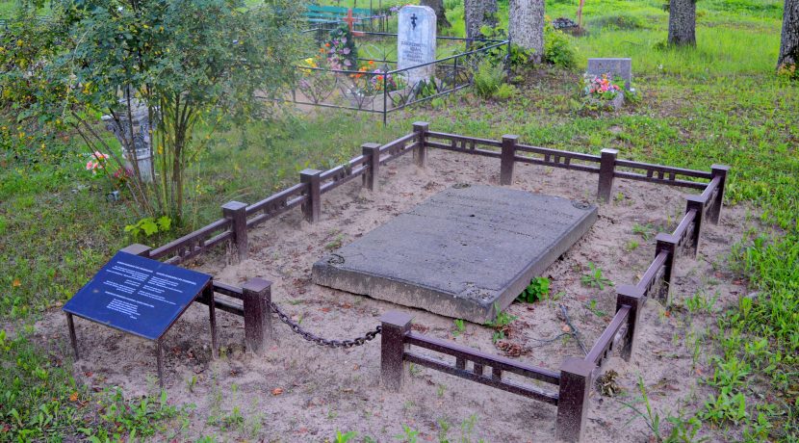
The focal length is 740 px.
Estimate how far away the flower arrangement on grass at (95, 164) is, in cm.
808.6
